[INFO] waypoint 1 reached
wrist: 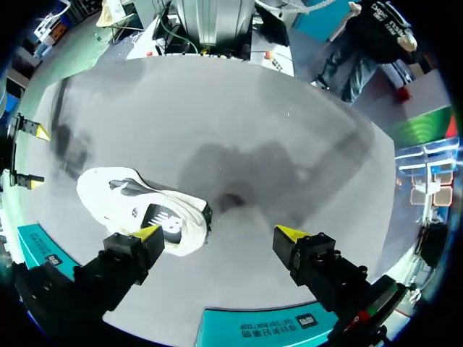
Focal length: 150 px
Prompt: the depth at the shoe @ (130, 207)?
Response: The shoe @ (130, 207) sits about 182 mm away.

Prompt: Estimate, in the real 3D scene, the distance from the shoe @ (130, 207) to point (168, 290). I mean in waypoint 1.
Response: 235 mm

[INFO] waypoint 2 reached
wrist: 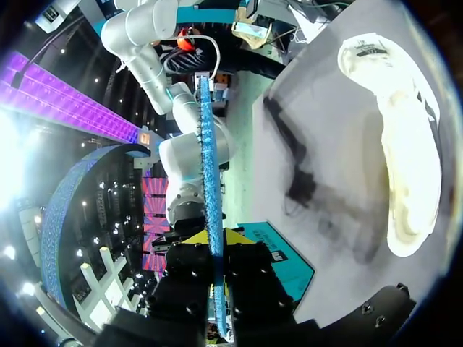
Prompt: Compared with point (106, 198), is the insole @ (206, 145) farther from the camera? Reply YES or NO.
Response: NO

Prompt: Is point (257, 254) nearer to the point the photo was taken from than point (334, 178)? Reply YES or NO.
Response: YES

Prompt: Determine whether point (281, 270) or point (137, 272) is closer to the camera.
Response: Going with point (281, 270).

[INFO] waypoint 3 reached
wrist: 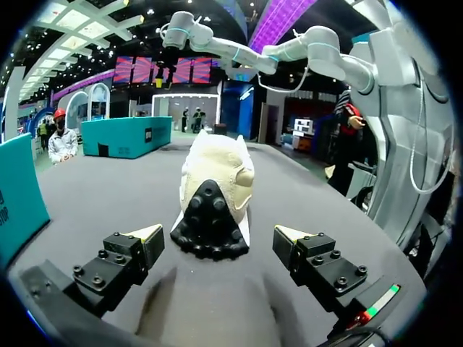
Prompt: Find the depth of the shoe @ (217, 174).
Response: Approximately 132 mm.

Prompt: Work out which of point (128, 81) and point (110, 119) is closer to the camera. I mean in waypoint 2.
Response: Point (110, 119), it seems.

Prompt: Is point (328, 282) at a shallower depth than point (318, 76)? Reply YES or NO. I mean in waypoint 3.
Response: YES

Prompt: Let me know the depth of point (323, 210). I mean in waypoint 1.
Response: Roughly 296 mm from the viewpoint.

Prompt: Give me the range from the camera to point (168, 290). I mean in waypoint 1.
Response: It's 257 mm away.

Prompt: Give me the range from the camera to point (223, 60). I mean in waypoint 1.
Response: 297 mm.

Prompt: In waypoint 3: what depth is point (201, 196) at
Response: About 126 mm from the camera.

